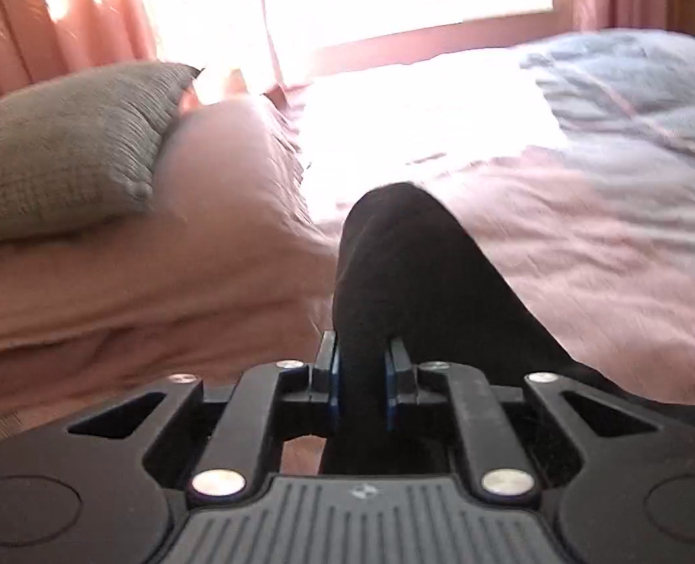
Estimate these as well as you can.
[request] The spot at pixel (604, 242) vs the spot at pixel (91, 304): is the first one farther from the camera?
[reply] Yep
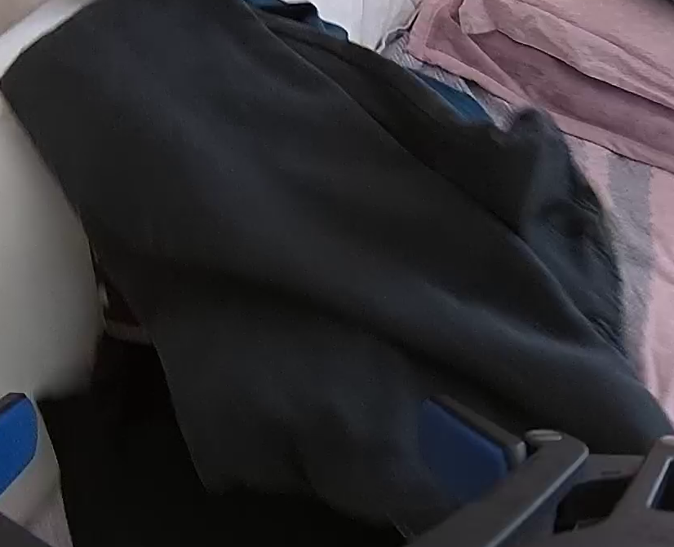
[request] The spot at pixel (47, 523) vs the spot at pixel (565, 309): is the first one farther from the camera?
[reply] Yep
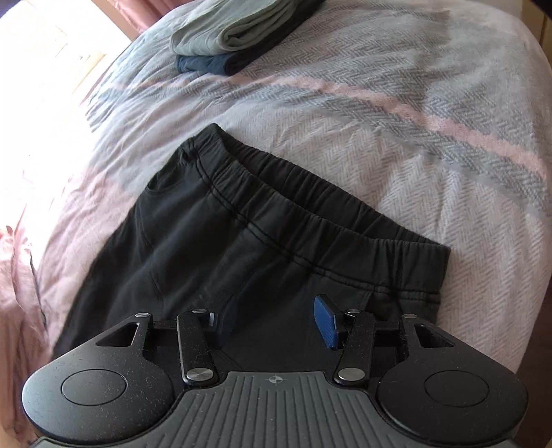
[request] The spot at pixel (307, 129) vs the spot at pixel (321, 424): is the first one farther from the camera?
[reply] Yep
